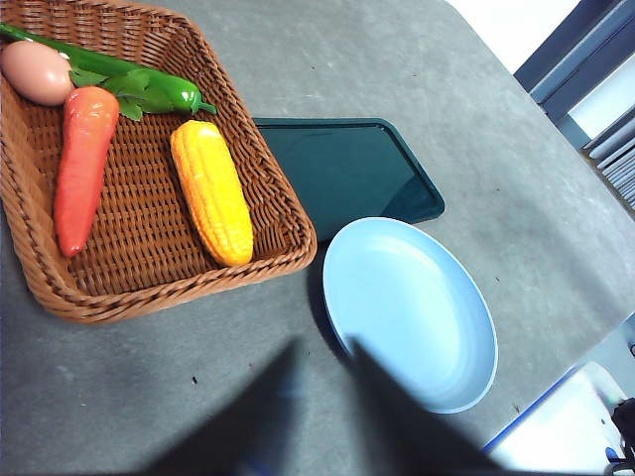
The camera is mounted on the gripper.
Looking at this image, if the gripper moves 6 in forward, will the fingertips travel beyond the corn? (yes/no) No.
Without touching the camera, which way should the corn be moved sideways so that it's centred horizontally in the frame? Right.
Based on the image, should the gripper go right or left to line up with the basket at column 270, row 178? Left.
